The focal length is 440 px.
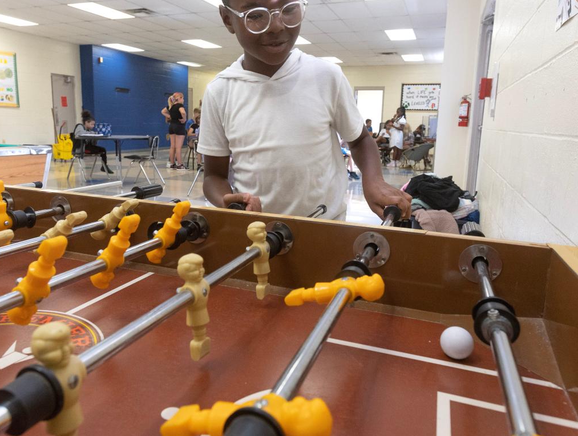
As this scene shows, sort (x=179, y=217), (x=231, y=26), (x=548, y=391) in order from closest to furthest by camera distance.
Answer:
(x=548, y=391)
(x=179, y=217)
(x=231, y=26)

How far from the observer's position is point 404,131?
37.6 ft

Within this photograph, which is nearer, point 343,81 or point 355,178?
point 343,81

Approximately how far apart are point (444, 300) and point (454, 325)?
1.9 inches

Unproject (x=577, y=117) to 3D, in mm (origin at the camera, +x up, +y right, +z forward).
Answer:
(242, 692, 1058)

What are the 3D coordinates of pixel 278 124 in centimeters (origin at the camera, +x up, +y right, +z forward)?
(31, -4, 145)

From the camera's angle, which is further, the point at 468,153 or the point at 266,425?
the point at 468,153

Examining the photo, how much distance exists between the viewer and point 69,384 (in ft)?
1.39

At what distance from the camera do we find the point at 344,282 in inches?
26.0

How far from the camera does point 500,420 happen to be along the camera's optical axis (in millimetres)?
545

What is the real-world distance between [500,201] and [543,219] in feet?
3.23

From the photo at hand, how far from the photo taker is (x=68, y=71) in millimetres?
10515

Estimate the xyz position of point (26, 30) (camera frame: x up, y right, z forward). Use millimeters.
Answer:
(3839, -5370, 9096)

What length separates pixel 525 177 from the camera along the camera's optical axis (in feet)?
5.27

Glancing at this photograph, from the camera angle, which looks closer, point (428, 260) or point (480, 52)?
point (428, 260)

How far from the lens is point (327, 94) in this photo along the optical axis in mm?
1491

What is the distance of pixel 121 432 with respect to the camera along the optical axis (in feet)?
1.72

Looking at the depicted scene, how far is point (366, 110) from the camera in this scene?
1425 centimetres

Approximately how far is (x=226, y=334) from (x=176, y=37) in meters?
9.56

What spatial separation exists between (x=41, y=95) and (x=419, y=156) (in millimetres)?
8485

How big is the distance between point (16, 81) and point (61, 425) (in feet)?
36.2

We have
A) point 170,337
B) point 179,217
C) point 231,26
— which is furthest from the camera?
point 231,26

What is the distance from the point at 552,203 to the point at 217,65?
44.4 ft
